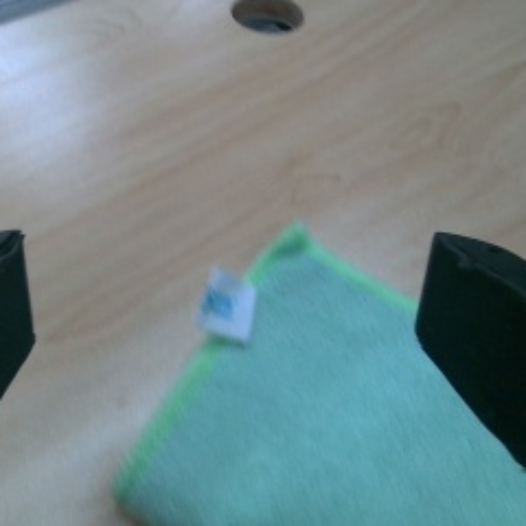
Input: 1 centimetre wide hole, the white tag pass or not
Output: Nope
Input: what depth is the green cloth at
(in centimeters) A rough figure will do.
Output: 17 centimetres
